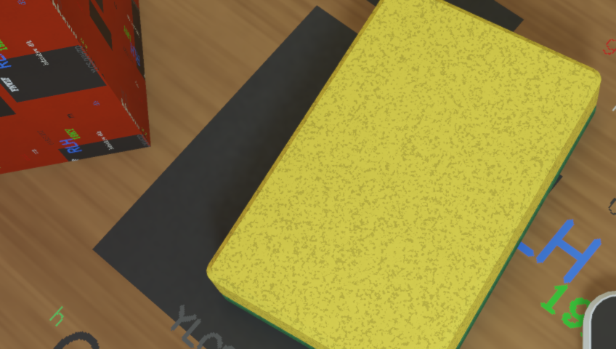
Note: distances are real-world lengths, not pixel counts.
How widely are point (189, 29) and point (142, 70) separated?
0.073 ft

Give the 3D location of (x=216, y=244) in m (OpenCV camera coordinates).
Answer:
(-0.029, 0.022, 0.371)

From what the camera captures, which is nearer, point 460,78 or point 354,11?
point 460,78

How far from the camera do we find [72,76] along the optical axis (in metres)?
0.34

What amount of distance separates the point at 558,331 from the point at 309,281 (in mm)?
75

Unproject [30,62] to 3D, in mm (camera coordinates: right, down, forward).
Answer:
(-77, -31, 327)

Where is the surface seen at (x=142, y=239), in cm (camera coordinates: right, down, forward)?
(-5.3, 2.1, 37.5)

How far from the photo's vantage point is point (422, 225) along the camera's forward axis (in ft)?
1.10

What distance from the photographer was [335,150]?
1.146ft

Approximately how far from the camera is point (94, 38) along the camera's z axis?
1.107ft

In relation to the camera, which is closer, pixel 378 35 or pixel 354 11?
pixel 378 35

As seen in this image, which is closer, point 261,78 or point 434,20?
point 434,20

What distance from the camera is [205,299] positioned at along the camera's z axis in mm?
364

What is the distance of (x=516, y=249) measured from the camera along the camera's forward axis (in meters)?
0.35

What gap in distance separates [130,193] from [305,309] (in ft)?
0.27

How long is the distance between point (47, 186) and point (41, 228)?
15mm

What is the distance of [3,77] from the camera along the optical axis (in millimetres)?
332

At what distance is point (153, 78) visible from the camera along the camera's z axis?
39.6 centimetres

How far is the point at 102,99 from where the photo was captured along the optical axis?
1.154 ft

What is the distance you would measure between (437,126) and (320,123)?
3.5 cm

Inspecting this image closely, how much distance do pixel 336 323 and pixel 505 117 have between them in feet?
0.26
